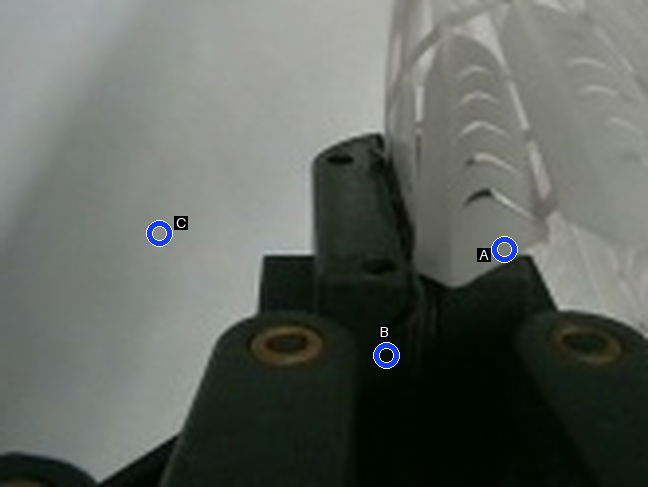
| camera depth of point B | 84 millimetres |
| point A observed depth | 86 millimetres |
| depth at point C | 224 millimetres |
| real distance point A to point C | 151 millimetres |
